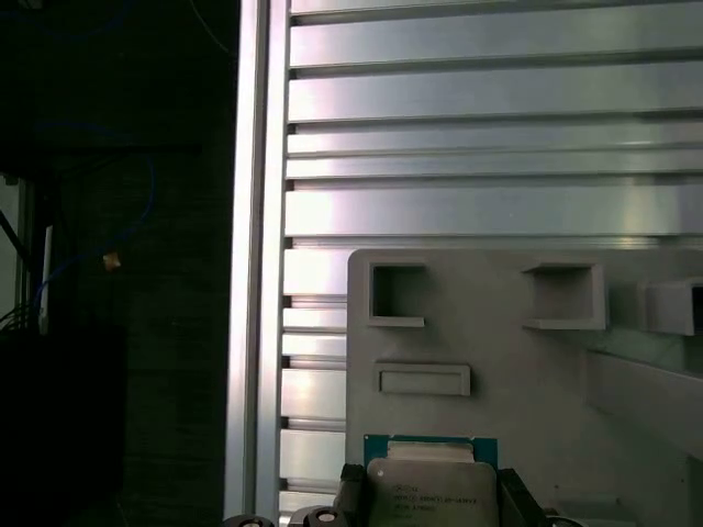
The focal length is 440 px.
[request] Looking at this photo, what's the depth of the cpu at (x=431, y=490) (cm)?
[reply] about 14 centimeters
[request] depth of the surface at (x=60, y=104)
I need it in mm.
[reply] about 1294 millimeters
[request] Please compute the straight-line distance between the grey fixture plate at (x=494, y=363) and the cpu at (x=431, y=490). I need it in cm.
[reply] about 15 centimeters
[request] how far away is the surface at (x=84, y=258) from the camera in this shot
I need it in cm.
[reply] about 127 centimeters
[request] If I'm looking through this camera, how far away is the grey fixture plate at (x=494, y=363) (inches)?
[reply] about 11 inches
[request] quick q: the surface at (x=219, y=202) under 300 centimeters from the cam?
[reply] yes
